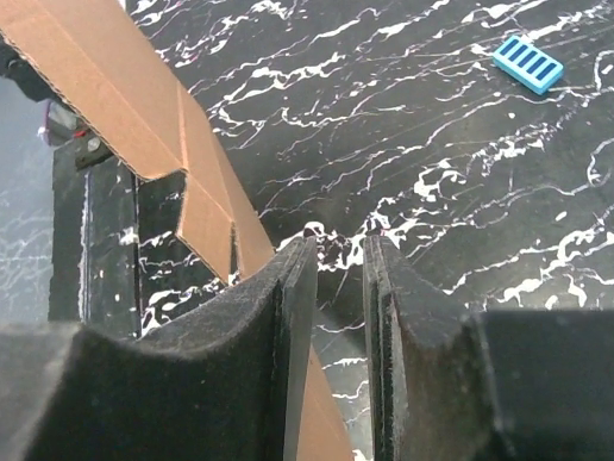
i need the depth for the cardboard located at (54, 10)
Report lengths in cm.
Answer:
15.2 centimetres
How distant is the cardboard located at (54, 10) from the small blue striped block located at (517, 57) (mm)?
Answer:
368 millimetres
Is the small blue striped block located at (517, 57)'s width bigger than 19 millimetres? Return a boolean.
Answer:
true
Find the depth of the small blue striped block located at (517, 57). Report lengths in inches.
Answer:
16.6 inches
